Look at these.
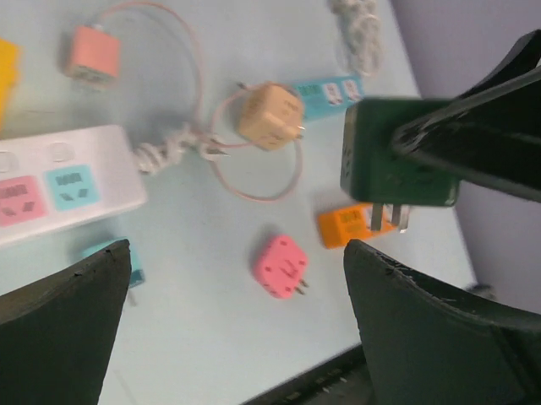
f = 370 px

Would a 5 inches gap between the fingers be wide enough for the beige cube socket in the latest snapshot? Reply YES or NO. YES
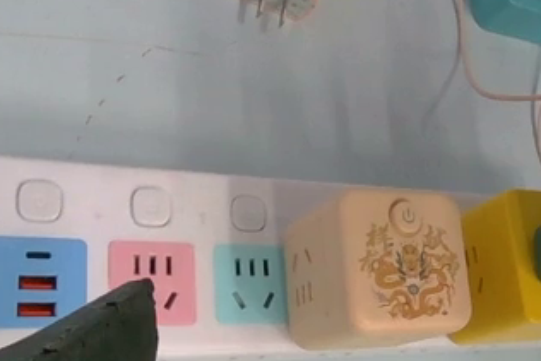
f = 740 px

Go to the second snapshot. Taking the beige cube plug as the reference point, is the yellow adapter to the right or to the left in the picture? right
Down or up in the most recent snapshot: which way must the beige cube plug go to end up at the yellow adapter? down
